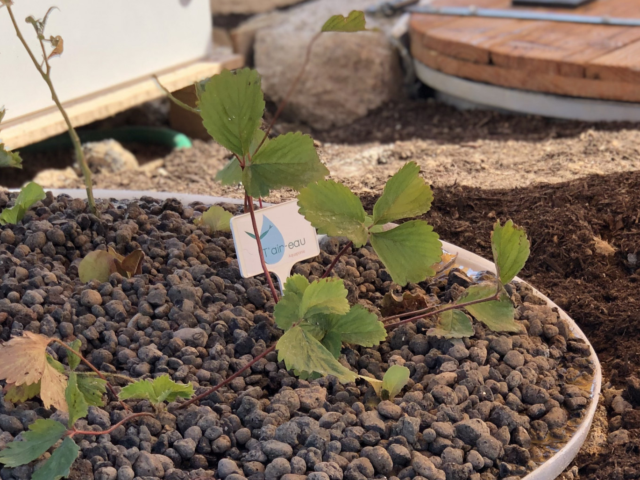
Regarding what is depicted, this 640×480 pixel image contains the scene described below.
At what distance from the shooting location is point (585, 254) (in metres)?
2.64

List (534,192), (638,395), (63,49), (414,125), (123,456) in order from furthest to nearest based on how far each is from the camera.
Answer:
1. (414,125)
2. (63,49)
3. (534,192)
4. (638,395)
5. (123,456)

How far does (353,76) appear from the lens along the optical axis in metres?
4.41

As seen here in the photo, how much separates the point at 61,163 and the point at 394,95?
122 centimetres

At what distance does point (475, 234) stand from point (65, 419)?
1198 mm

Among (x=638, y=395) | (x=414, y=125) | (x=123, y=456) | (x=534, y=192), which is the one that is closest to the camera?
(x=123, y=456)

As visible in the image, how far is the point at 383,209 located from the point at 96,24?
1.99 meters

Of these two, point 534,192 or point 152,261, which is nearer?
point 152,261

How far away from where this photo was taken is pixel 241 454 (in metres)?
1.86

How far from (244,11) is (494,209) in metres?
2.70

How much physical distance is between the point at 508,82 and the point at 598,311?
5.70ft

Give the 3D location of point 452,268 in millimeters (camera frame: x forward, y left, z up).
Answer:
(2394, -246, -52)

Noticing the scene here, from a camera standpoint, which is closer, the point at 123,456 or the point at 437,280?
the point at 123,456

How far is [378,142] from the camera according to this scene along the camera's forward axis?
4083 mm

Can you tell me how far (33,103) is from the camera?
355cm

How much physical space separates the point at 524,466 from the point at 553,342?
0.37m

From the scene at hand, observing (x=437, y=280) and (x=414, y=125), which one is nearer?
(x=437, y=280)

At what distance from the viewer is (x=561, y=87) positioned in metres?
3.97

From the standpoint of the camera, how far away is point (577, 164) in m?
3.28

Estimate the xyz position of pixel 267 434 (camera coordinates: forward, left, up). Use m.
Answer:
(1.87, 0.08, -0.28)

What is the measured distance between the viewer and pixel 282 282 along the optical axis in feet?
6.67

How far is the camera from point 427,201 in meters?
1.98

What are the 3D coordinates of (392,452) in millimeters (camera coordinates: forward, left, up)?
(1874, -106, -309)
